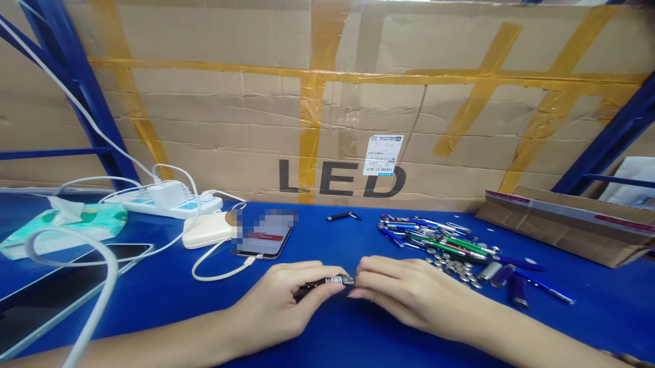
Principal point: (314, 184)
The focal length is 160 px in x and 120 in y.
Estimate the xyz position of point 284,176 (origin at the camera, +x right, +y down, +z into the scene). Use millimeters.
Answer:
(-80, -27, 432)

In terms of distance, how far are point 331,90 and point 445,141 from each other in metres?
0.29

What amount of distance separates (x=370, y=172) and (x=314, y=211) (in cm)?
19.8

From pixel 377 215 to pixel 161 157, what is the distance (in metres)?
0.57

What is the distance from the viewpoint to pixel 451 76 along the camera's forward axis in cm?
31.8

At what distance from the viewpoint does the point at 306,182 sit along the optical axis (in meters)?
0.43

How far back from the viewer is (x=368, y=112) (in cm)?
34.4

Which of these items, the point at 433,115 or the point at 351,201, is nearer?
the point at 433,115

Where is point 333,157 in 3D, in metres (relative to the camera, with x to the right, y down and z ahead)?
(0.048, -0.089, 0.399)

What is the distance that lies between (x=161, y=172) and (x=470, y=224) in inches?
31.83

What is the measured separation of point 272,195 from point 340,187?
194 mm

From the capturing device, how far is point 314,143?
382 millimetres

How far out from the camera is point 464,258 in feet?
0.87

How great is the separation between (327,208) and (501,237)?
15.11 inches

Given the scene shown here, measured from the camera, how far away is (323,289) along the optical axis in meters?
0.15

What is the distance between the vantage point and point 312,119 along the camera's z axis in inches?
13.98

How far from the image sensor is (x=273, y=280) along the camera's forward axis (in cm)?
14.3

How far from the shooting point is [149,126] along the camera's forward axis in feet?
1.17

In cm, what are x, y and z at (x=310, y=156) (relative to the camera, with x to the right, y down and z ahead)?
(-0.9, -9.3, 39.9)
